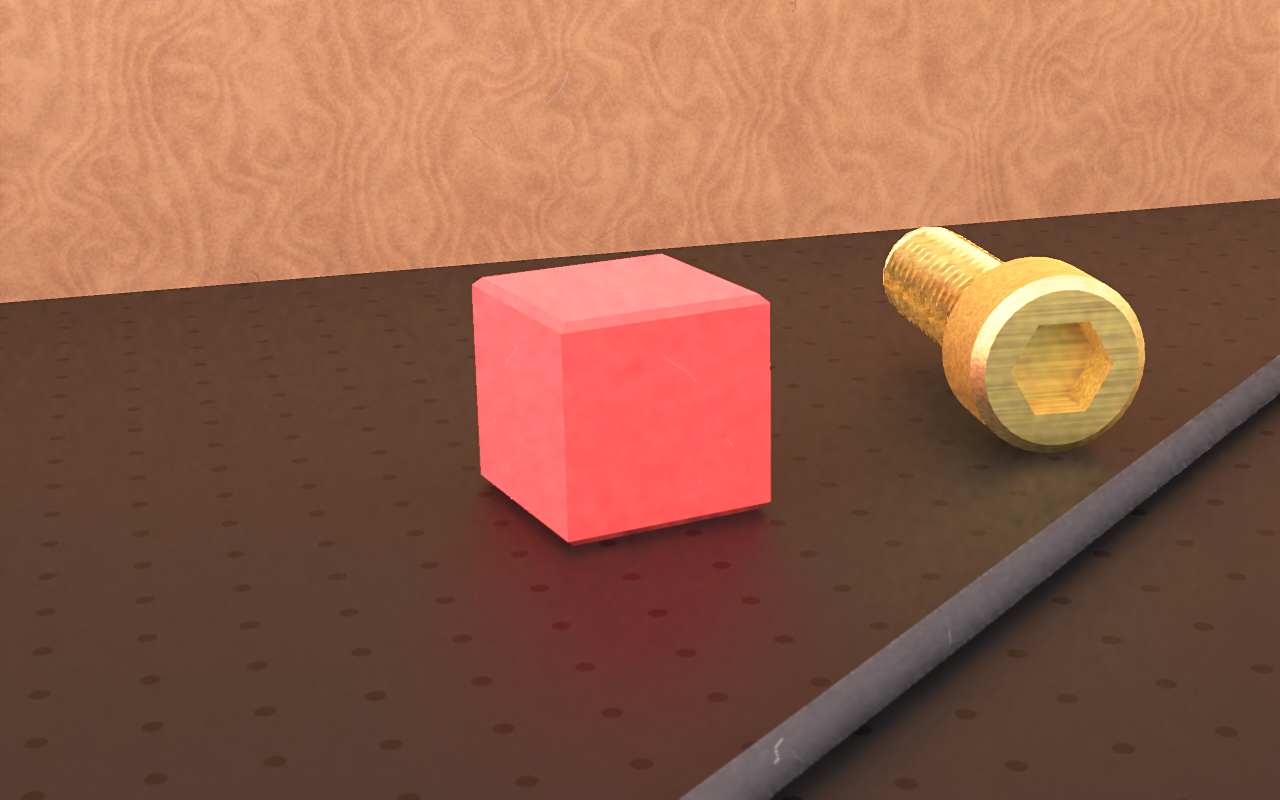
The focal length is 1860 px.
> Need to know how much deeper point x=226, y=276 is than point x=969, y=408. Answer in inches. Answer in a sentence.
The range offset of point x=226, y=276 beyond point x=969, y=408 is 5.0 in.
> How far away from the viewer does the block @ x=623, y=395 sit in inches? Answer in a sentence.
Seen from the camera, the block @ x=623, y=395 lies at a depth of 10.9 in.
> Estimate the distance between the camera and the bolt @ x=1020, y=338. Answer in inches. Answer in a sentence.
The bolt @ x=1020, y=338 sits 12.1 in from the camera.
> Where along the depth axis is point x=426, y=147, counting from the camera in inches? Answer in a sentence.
Relative to the camera, point x=426, y=147 sits at a depth of 17.8 in.
